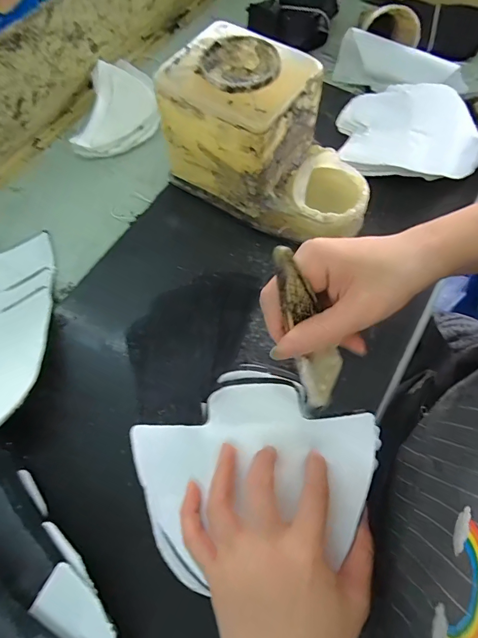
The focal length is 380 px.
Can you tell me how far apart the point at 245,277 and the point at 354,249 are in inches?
6.21

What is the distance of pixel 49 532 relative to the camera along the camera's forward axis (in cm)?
25.8

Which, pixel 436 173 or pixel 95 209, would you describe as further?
pixel 95 209

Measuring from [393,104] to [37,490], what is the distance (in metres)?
0.529

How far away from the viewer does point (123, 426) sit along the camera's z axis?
0.313 meters

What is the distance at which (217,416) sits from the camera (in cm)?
29.0

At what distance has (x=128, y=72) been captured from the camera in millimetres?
526

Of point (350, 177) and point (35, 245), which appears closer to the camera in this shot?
point (350, 177)

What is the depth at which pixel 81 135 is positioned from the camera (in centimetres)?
47.2

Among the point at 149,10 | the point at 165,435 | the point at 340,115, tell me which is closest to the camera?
the point at 165,435

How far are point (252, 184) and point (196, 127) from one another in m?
0.067

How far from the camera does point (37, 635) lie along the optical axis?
245 millimetres

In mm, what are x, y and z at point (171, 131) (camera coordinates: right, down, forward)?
(-63, -174, 351)

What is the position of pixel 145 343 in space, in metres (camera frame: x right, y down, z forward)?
(-0.082, 0.022, 0.332)

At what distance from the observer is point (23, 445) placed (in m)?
0.290

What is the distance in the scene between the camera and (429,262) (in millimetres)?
229

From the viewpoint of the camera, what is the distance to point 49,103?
485 mm

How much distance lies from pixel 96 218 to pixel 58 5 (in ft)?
0.823

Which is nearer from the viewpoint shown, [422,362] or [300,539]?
[300,539]

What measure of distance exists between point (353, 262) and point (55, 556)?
272mm

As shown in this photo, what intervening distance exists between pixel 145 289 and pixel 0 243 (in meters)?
0.191

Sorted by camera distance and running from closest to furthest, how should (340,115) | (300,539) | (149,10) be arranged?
(300,539) < (340,115) < (149,10)

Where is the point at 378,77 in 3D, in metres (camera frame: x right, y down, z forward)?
(0.182, -0.314, 0.493)
